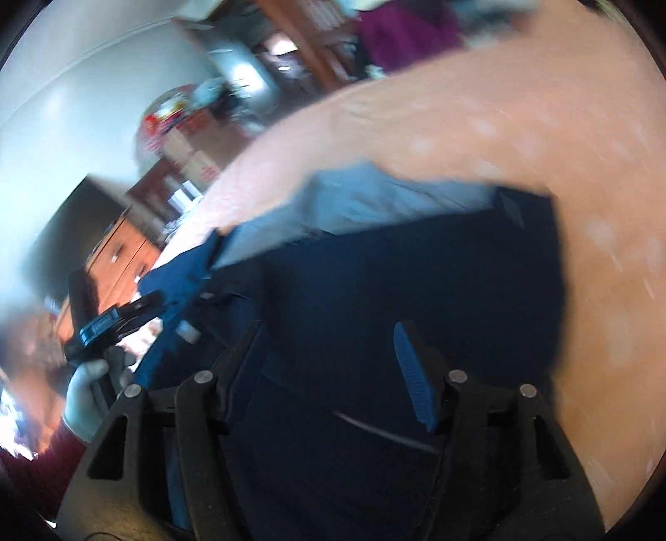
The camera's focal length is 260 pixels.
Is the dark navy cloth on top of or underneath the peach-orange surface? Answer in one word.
On
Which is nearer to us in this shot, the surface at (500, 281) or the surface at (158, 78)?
Pretty sure it's the surface at (500, 281).
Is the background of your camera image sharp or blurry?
The background is blurry.
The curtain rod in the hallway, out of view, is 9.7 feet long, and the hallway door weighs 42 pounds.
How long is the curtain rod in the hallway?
The curtain rod in the hallway is 9.7 feet long.
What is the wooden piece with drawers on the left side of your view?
A chest of drawers
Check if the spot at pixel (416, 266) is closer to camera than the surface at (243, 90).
Yes
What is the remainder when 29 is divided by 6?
Five
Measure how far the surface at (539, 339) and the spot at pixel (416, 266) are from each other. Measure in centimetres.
Around 12 cm, point to point.
